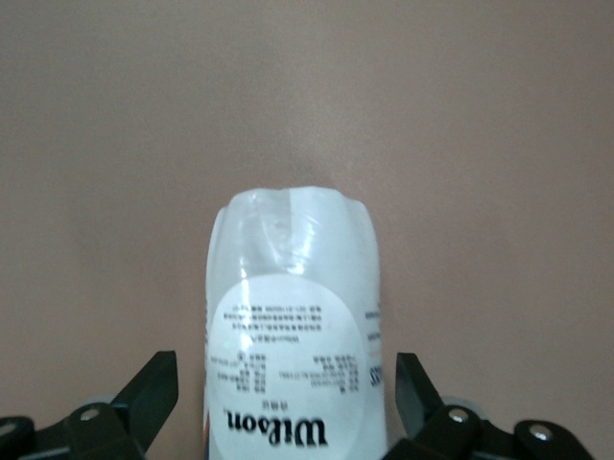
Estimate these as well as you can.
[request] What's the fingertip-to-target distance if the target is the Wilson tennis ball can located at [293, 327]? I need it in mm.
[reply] 45
